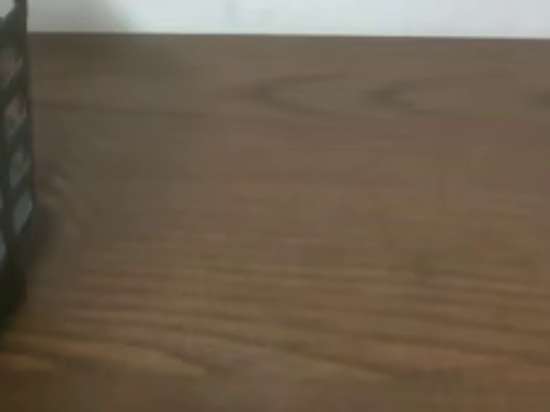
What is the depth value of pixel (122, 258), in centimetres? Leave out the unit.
39.1
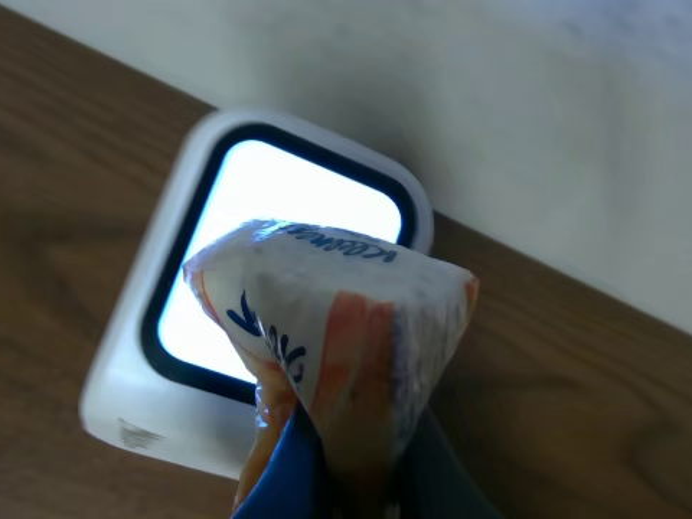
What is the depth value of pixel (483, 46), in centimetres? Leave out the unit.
18.1
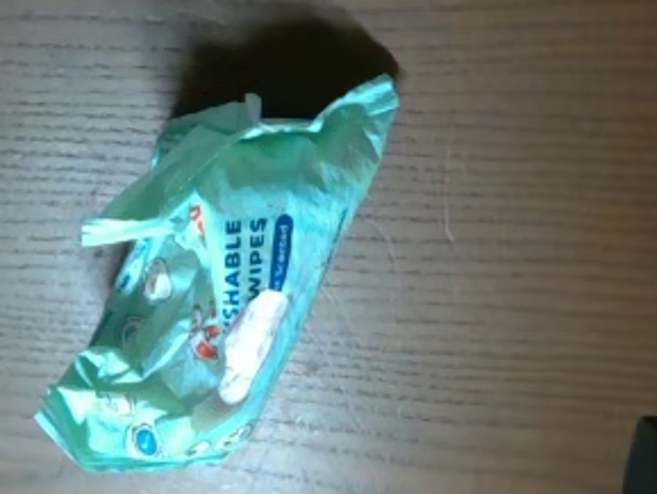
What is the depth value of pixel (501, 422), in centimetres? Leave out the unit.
24.2
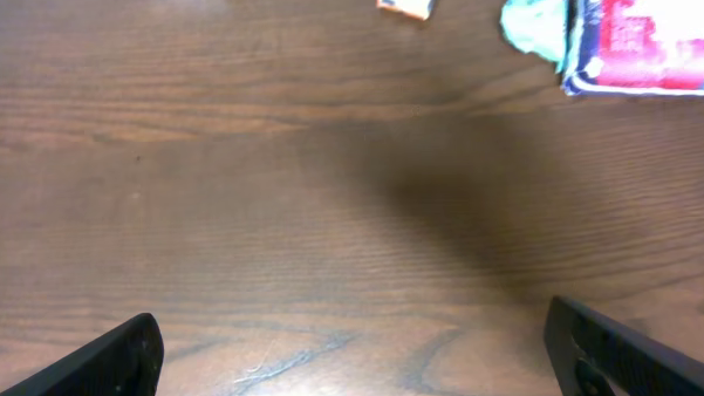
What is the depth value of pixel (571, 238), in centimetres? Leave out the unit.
30.9
